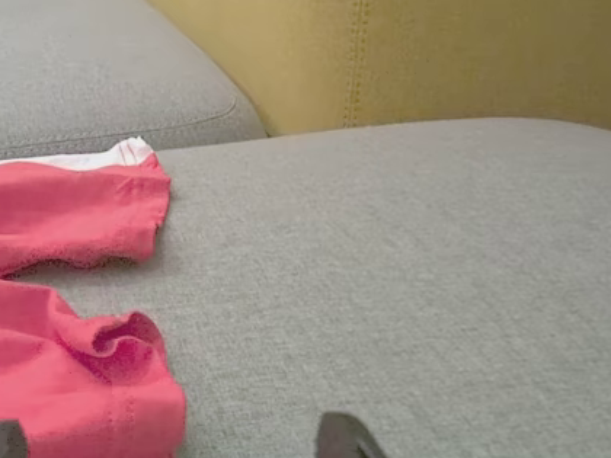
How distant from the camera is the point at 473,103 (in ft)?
2.044

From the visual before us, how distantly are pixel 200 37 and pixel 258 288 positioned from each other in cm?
67.0

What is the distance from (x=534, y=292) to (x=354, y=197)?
0.100 m

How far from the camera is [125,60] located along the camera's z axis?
0.684 meters

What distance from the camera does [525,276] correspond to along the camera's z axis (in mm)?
293

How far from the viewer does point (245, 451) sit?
0.196 m

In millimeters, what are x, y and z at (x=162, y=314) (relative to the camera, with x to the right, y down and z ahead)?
(-50, 29, 251)

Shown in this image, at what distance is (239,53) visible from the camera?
2.470 ft

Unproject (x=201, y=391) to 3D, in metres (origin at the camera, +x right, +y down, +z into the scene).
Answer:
(-0.031, 0.049, 0.215)

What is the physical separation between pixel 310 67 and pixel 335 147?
0.216m

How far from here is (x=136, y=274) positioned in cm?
27.6

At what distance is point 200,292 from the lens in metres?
0.267

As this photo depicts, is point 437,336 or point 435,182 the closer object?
point 437,336

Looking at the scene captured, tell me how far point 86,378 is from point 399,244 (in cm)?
15.3

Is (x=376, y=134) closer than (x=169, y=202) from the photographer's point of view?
No

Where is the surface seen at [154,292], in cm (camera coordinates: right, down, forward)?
(-5.5, 2.3, 26.5)

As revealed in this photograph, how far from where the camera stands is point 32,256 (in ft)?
0.862

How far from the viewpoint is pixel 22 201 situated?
11.88 inches

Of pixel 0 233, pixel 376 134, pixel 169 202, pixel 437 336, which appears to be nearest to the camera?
pixel 437 336

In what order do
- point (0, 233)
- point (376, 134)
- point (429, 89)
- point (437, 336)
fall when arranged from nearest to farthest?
point (437, 336), point (0, 233), point (376, 134), point (429, 89)

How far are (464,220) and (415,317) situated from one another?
0.281 ft

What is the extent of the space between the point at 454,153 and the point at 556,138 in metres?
0.080

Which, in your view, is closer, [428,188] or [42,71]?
[428,188]
